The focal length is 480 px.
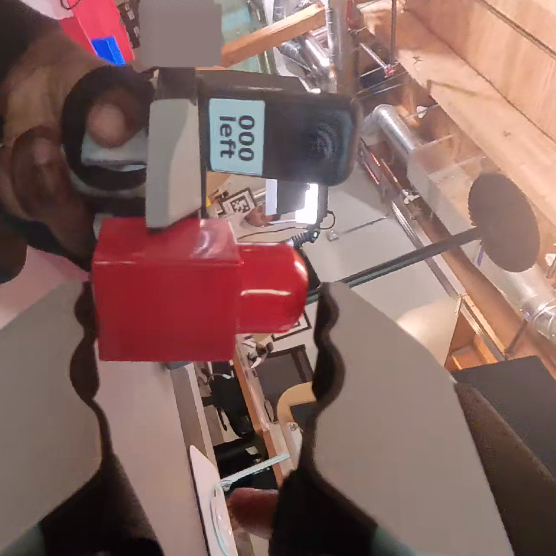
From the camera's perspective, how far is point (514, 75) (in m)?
4.311

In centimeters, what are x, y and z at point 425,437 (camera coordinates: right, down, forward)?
(2.4, 2.7, 8.2)

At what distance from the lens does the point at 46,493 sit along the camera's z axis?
0.062m

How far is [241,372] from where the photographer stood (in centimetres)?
210.6

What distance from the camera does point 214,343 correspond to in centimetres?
13.3

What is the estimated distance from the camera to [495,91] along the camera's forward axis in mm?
4557

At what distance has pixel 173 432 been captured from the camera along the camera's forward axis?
0.642 meters

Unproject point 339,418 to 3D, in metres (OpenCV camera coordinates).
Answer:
(0.010, 0.025, 0.083)

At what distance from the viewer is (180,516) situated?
541mm

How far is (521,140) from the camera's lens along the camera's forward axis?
417.3 cm

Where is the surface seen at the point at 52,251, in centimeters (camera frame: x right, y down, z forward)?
(-11.7, -1.3, 23.2)

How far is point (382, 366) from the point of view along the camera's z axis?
3.85 inches
